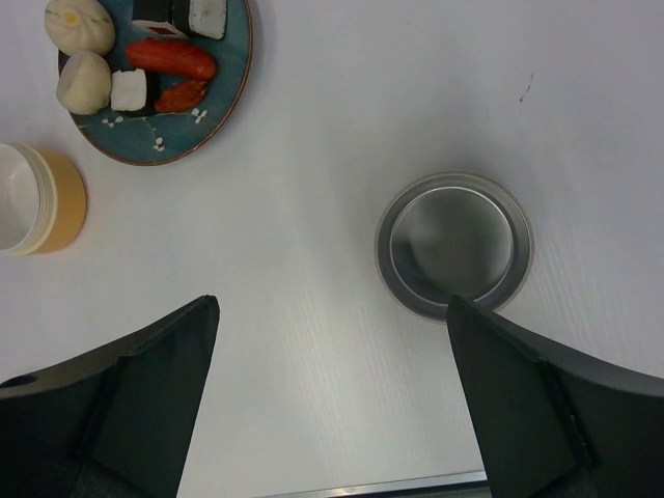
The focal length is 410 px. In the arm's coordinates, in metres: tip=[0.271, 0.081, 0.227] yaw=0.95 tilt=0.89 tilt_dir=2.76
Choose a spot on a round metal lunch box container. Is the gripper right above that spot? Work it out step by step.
Round metal lunch box container: at (453, 246)
Going straight down, the gripper lands at: (403, 273)
Error right in the image ≈ 0.041 m
Error up in the image ≈ 0.023 m
Image right, in the arm's axes = (cos(yaw), sin(yaw)) = (cos(0.95), sin(0.95)) = (0.582, 0.813)
Image up, in the arm's axes = (-sin(yaw), cos(yaw)) = (-0.813, 0.582)
Move = error right · image right + error up · image up = 0.041 · (0.582, 0.813) + 0.023 · (-0.813, 0.582) = (0.005, 0.047) m
Goal = tip + move = (0.271, 0.081) + (0.005, 0.047) = (0.276, 0.128) m
Distance to move = √(0.005² + 0.047²) = 0.047 m
Lined up (within 0.02 m)? 0.047 ≥ 0.02, so no
